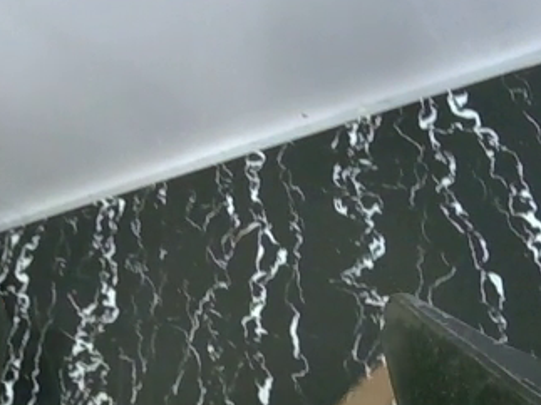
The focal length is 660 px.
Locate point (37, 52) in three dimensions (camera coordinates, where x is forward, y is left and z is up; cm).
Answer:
(76.5, 27.9, 18.0)

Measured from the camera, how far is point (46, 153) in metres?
0.881

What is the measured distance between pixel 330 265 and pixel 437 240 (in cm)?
11.2

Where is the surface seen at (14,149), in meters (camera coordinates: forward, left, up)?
(0.871, 0.352, 0.073)

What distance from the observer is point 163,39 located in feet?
2.532

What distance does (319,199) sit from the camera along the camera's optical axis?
2.554 feet

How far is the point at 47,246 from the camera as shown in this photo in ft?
2.916

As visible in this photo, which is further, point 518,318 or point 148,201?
point 148,201

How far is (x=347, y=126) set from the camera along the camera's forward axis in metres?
0.843

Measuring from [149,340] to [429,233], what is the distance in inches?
12.78

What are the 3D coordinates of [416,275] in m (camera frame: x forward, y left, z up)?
(0.671, -0.143, -0.073)

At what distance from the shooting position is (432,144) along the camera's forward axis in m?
0.776

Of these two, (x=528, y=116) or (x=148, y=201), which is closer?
(x=528, y=116)

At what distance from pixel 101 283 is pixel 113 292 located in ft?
0.090

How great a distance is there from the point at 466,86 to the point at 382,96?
0.098 m

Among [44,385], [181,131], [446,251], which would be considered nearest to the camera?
[446,251]

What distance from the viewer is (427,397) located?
0.123 m

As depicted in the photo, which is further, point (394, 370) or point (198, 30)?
point (198, 30)

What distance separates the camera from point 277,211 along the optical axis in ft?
2.585

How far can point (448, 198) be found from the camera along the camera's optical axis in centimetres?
71.9

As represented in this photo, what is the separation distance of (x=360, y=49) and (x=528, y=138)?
217mm

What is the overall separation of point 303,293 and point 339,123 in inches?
10.00

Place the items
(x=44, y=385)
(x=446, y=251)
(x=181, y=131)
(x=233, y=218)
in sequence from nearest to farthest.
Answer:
(x=446, y=251) < (x=44, y=385) < (x=233, y=218) < (x=181, y=131)
